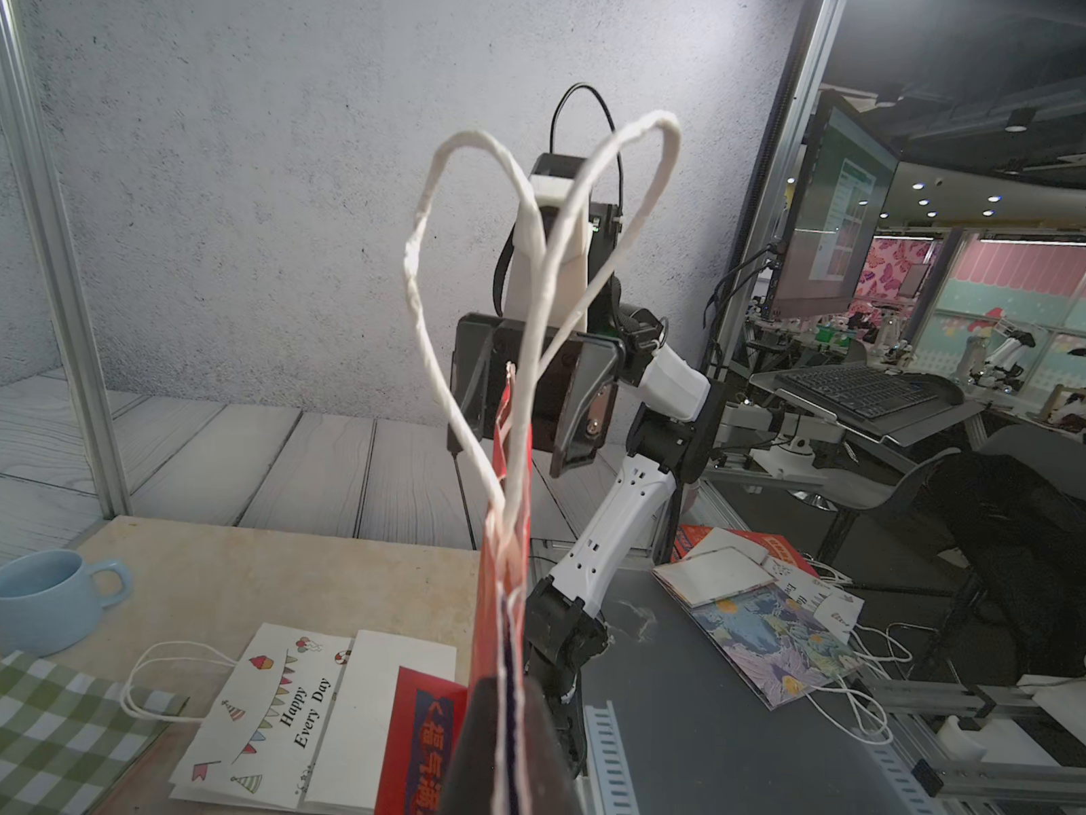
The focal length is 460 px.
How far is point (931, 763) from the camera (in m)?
0.564
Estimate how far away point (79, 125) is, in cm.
61.1
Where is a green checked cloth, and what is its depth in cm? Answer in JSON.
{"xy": [63, 742], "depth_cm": 46.0}
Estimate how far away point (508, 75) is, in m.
0.595
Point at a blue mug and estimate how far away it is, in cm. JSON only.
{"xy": [45, 604], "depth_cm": 52.0}
